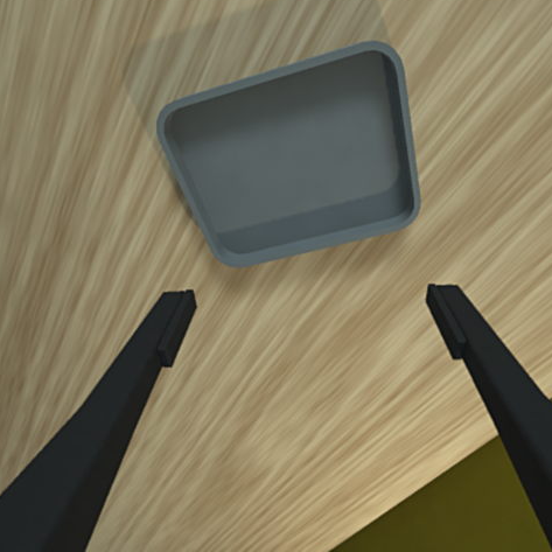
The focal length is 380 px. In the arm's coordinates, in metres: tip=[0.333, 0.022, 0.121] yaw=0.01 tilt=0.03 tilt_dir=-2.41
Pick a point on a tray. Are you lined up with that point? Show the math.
Tray: pixel (298, 155)
Where the gripper would land: (312, 180)
Error right in the image ~ -0.007 m
Error up in the image ~ 0.013 m
Image right, in the arm's axes = (cos(yaw), sin(yaw)) = (cos(0.01), sin(0.01)) = (1.000, 0.010)
Image up, in the arm's axes = (-sin(yaw), cos(yaw)) = (-0.010, 1.000)
Move = error right * image right + error up * image up = -0.007 * (1.000, 0.010) + 0.013 * (-0.010, 1.000) = (-0.007, 0.013) m
Target = tip + move = (0.333, 0.022) + (-0.007, 0.013) = (0.326, 0.035) m
Distance to move = sqrt((-0.007)**2 + 0.013**2) = 0.015 m
Lined up (within 0.02 m)? 0.015 < 0.02, so yes
